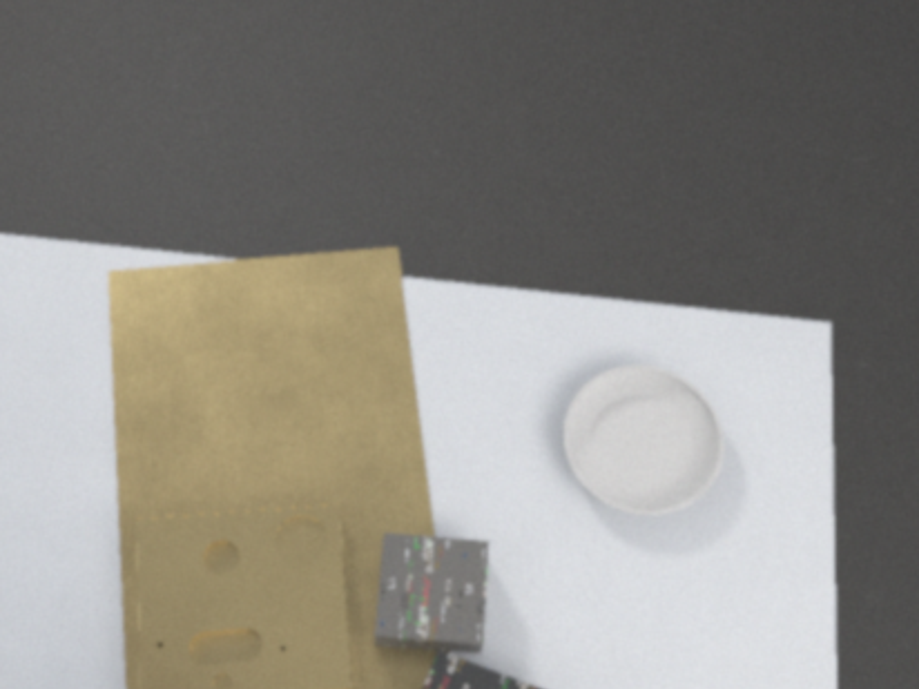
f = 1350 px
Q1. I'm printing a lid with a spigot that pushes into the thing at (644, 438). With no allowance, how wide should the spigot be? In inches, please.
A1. 5.1

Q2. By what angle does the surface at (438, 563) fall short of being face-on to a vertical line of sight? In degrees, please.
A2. 0

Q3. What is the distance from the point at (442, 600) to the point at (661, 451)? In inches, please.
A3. 9.4

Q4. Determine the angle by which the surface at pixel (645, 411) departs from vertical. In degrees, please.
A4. 90

